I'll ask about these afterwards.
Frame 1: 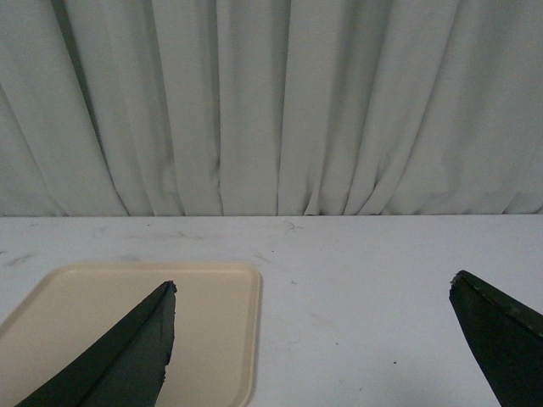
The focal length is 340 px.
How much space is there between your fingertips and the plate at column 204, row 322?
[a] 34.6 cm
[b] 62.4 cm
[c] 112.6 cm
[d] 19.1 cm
a
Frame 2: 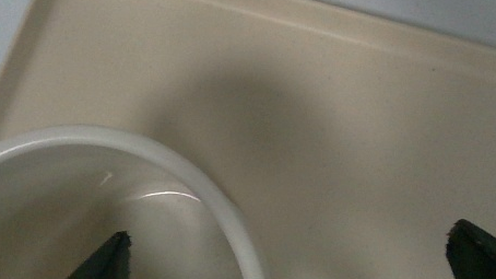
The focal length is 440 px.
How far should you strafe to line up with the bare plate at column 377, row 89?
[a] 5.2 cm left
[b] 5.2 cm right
b
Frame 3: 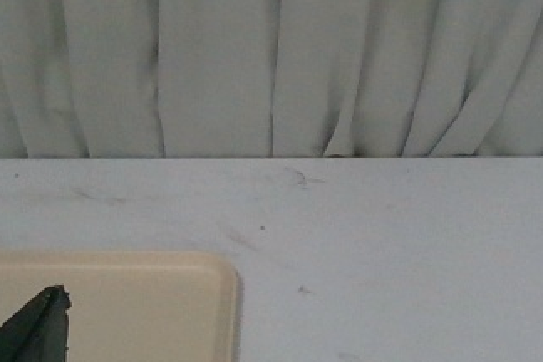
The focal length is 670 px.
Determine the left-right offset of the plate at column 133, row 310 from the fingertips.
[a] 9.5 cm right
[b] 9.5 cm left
b
